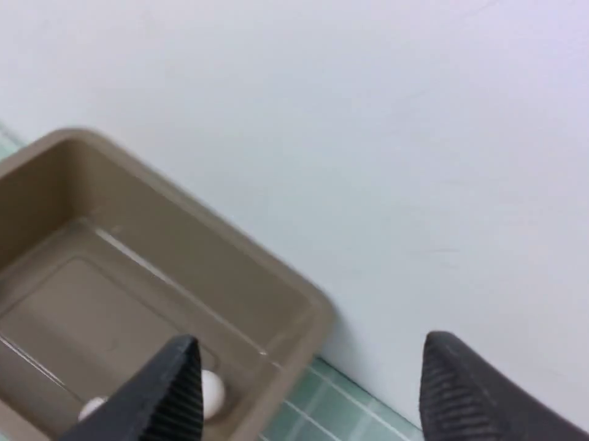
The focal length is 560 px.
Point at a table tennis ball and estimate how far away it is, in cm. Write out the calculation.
Position in the image: (213, 389)
Edges: (213, 372), (215, 414)
Apparent size = sqrt((215 - 213)^2 + (414 - 372)^2) = 42 px
True size ≈ 3.2 cm
Distance = focal length * true size / apparent size = 560 * 3.2 / 42 = 42.7 cm
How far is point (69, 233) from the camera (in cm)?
51.2
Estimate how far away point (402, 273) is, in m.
0.407
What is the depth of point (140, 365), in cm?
46.4
